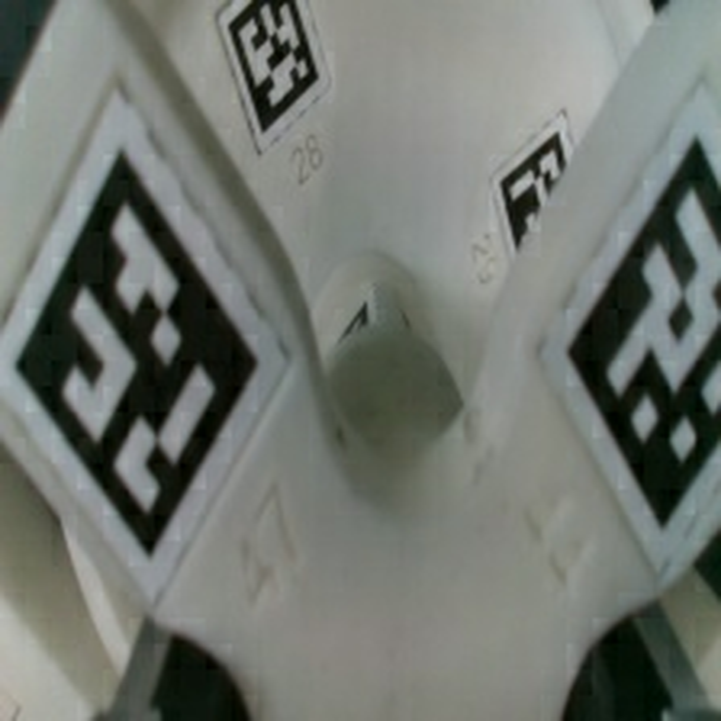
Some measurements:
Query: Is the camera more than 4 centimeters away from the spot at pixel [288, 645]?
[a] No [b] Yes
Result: b
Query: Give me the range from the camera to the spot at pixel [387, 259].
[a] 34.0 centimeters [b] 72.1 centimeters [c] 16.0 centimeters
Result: c
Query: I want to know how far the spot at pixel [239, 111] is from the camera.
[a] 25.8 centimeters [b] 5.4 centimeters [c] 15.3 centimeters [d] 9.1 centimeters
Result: c
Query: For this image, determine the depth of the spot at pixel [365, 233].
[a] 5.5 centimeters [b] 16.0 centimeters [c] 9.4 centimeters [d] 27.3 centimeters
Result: b
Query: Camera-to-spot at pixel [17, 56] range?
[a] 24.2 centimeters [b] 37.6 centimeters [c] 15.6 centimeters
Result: c
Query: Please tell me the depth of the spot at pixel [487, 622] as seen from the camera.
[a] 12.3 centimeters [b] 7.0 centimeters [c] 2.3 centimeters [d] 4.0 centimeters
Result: b
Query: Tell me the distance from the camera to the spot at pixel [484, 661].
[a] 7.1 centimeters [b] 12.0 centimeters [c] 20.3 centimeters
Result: a
